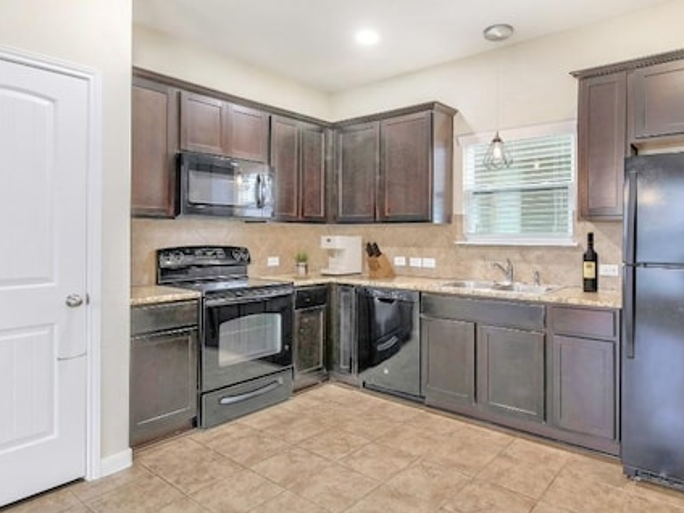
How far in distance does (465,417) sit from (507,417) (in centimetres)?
36

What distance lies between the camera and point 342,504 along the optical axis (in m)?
2.41

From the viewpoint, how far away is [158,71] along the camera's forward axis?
148 inches

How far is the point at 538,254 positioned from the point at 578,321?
0.94 meters

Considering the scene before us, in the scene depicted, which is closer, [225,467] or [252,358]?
[225,467]

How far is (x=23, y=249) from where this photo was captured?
246 centimetres

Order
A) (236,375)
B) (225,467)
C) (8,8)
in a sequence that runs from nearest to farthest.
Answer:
1. (8,8)
2. (225,467)
3. (236,375)

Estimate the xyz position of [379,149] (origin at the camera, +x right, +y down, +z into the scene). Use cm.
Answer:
(37, -101, 433)

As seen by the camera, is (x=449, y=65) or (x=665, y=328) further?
(x=449, y=65)

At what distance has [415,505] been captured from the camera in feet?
7.77

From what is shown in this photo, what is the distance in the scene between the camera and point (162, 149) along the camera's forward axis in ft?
11.5

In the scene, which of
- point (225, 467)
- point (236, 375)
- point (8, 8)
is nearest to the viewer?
point (8, 8)

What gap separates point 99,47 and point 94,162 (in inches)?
25.3

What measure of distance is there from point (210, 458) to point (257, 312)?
1.08 meters

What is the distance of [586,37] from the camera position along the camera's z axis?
10.9 ft

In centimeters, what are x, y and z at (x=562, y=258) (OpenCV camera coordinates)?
(173, 2, 353)

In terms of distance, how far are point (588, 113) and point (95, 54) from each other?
307cm

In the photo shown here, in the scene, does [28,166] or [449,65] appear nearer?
[28,166]

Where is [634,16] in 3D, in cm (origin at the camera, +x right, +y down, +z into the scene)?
(209, -171, 311)

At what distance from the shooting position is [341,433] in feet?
10.7

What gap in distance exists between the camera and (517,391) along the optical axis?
10.2 ft

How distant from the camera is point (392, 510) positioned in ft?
7.65

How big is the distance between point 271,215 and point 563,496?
3.01 m
